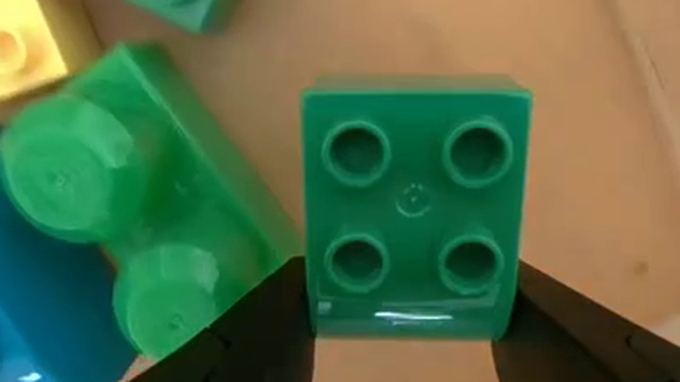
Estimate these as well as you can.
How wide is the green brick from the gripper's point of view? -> Around 3.1 cm
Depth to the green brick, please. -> Around 8.0 cm
